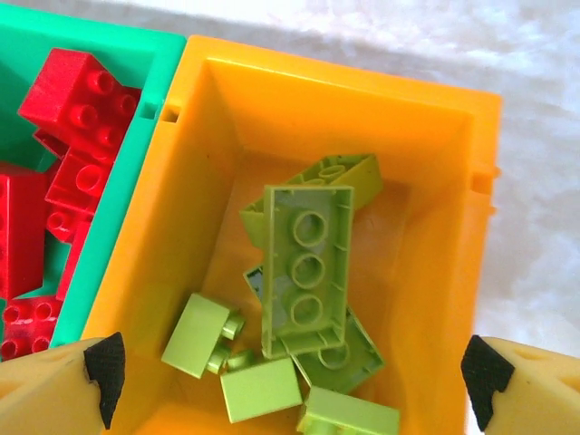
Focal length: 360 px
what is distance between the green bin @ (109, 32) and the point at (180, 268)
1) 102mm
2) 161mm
1
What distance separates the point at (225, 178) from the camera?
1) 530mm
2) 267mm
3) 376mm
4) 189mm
4
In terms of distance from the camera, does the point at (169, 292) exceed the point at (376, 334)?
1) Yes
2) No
2
